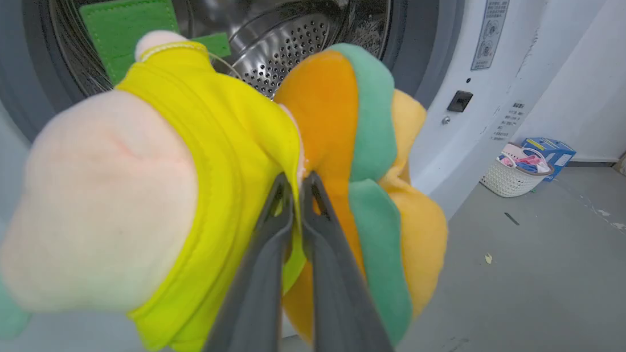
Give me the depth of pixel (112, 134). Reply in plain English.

It's roughly 8.2 cm from the lens.

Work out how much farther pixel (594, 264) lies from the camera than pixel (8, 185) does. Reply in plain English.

Pixel (594, 264) is 80.2 cm farther back.

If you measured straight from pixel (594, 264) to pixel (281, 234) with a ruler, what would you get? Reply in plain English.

Just about 138.3 cm.

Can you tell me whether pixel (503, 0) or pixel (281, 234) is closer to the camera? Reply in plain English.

Pixel (281, 234).

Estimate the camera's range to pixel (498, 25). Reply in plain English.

Somewhere near 24.8 cm.

